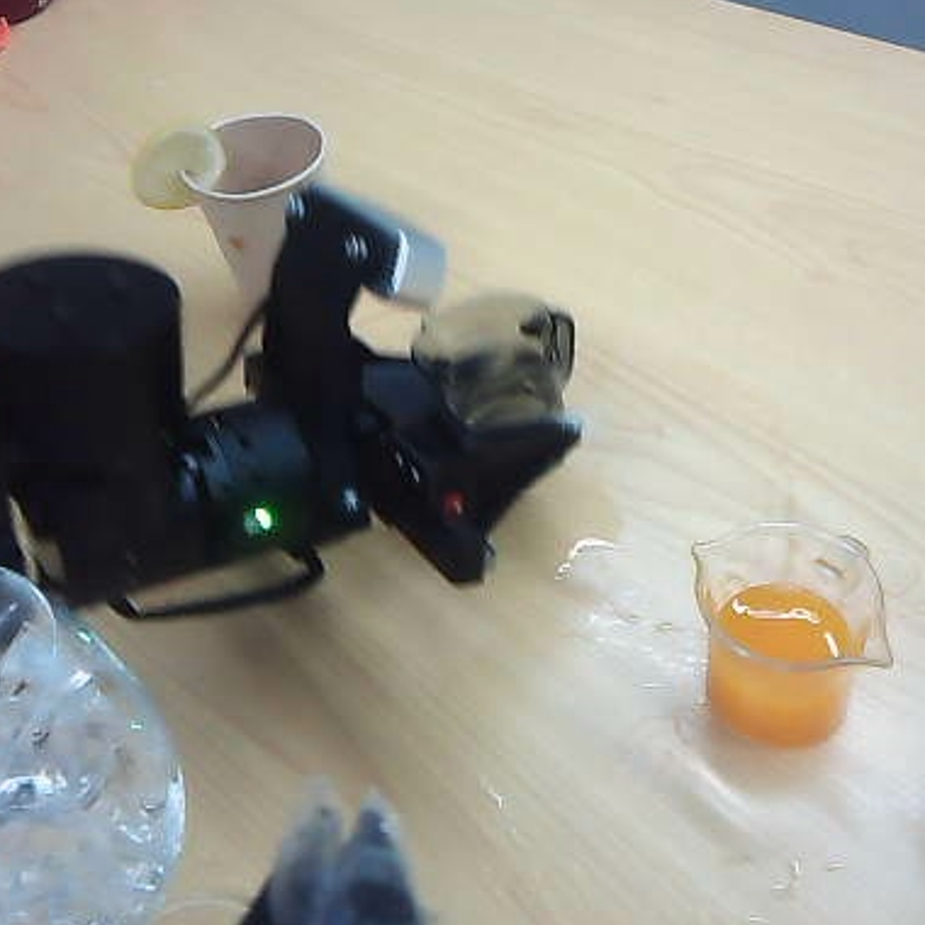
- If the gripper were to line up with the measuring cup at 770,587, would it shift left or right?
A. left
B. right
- B
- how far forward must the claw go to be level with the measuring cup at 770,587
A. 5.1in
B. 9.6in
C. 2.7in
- B
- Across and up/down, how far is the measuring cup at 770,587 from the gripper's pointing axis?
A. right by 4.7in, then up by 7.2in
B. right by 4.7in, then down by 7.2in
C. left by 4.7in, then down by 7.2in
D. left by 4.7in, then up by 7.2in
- B
